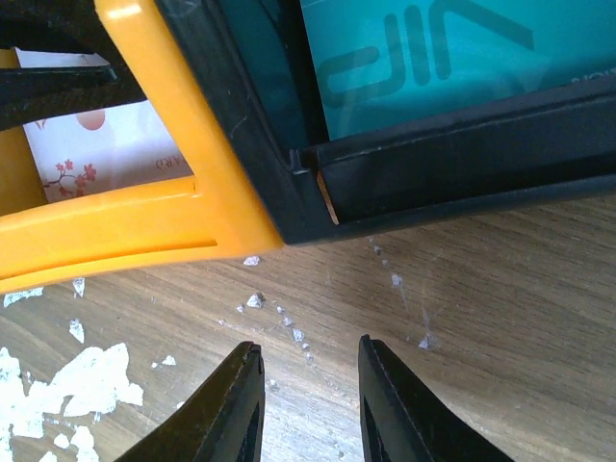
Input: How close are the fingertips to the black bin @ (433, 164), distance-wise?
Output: 5.6 centimetres
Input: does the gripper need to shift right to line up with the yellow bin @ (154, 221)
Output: nope
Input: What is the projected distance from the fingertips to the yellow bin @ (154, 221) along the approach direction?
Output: 2.0 centimetres
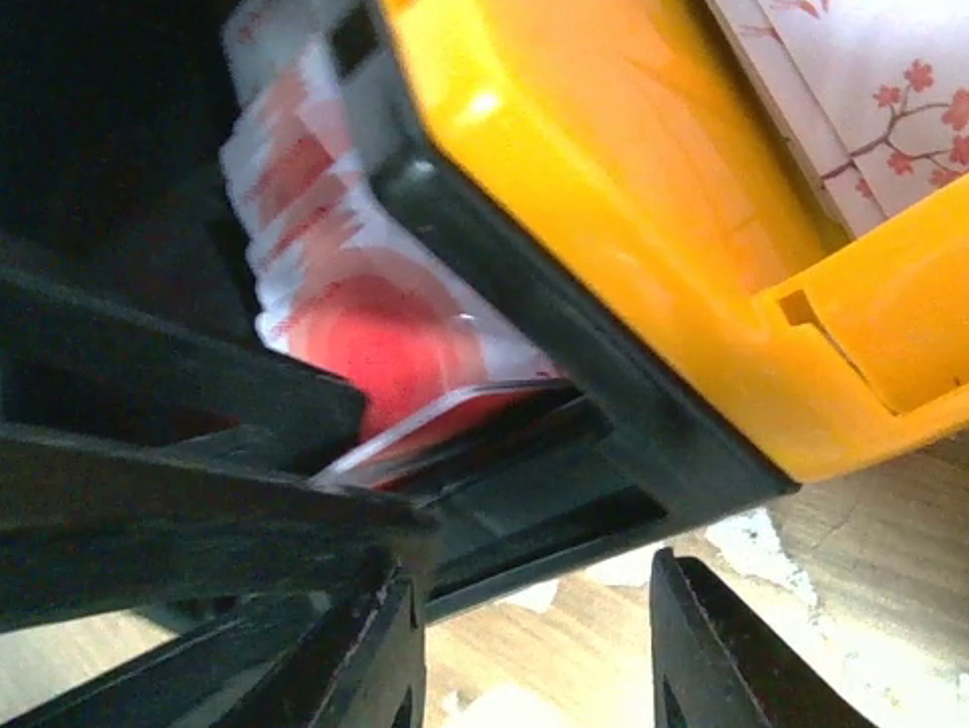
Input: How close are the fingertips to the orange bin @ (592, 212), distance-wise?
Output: 4.9 centimetres
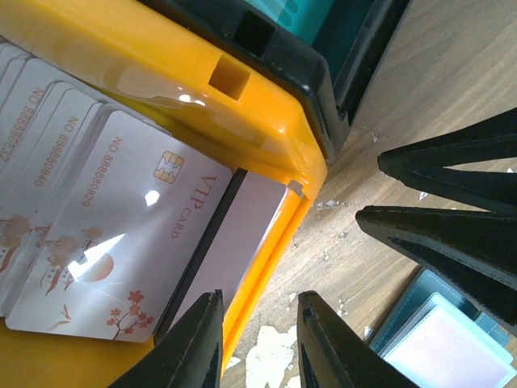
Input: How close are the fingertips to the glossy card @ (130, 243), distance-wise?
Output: 5.9 centimetres
